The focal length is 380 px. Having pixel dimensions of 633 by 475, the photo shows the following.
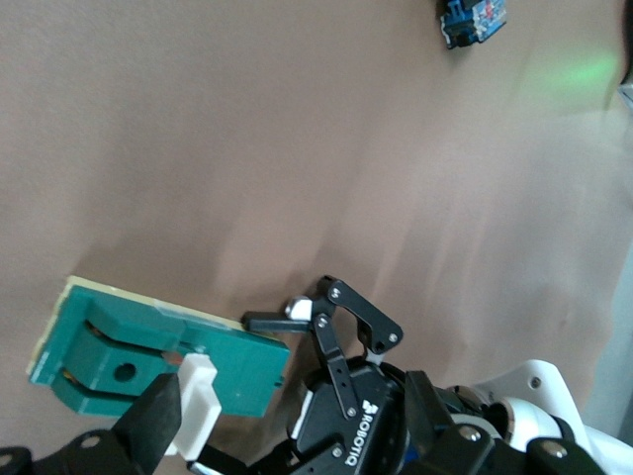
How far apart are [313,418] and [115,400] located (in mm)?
108

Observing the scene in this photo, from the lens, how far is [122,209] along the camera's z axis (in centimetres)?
18.9

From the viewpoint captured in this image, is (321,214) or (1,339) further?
(321,214)

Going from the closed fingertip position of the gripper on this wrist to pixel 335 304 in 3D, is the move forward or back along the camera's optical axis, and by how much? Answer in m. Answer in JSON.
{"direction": "forward", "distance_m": 0.068}

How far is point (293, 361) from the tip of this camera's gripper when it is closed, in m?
0.101

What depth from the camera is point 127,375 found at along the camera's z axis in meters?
0.161

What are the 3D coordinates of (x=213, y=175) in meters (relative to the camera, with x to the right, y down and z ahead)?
(-0.058, -0.035, 0.210)

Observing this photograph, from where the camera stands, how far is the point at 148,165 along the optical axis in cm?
19.2

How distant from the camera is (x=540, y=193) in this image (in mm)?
398

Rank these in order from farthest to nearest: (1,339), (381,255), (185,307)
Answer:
1. (381,255)
2. (185,307)
3. (1,339)

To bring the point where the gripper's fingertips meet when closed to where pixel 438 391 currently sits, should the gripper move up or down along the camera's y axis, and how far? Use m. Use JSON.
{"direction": "down", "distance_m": 0.042}

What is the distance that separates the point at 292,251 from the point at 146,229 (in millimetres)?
88

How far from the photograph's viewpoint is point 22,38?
15.8 centimetres

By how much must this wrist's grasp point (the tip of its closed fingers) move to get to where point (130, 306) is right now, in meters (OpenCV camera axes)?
(-0.076, -0.029, 0.011)

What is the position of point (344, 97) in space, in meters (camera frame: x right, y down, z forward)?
(0.017, -0.092, 0.247)

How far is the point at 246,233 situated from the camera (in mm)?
227

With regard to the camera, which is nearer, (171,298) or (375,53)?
(171,298)

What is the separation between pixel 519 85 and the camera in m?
0.346

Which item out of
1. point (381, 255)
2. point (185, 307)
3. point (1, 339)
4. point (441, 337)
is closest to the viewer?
point (1, 339)

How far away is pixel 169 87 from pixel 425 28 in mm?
188

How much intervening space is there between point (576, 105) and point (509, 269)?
0.192 meters

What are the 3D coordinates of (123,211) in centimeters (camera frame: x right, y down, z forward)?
(-9.7, -1.4, 18.9)

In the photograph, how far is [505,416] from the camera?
228 millimetres

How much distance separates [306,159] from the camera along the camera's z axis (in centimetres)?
24.0

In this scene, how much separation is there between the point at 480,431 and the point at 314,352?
17.6cm

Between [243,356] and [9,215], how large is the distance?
0.416 ft

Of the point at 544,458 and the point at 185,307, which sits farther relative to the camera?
the point at 185,307
